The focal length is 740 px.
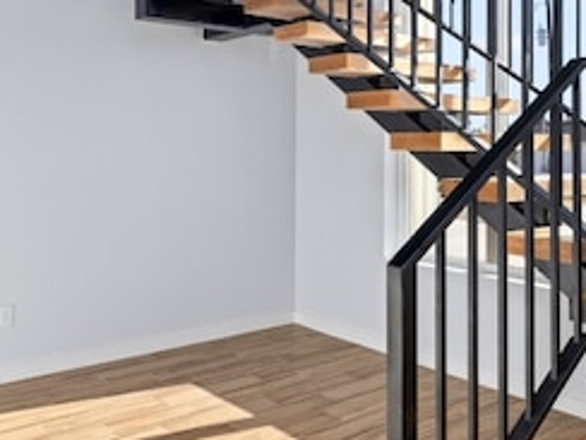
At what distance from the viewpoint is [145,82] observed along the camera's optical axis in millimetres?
4621

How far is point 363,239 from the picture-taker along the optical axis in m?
4.95

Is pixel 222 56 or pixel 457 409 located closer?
pixel 457 409

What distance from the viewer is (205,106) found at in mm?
4922

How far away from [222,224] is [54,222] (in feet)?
3.86

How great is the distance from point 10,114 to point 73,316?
1239mm

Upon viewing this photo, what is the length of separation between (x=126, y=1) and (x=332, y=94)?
1.52 m

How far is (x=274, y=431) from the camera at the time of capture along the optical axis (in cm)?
358

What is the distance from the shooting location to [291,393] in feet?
13.4

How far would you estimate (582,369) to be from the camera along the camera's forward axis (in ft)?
12.5

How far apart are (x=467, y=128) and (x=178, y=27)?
250 centimetres

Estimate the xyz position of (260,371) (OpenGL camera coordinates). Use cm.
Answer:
(-19, -87, -444)

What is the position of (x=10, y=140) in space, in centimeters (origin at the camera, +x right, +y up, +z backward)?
(-158, 46, -413)

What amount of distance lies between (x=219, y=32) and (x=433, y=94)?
1956 millimetres

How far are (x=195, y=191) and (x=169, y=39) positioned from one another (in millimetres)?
1010

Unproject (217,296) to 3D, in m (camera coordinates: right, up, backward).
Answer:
(-0.51, -0.50, -5.10)

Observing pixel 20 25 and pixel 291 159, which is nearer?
pixel 20 25

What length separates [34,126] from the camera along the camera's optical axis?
4.21 meters

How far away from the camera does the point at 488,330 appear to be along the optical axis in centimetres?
428

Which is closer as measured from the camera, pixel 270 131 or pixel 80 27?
pixel 80 27

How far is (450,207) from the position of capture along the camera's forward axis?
1683mm
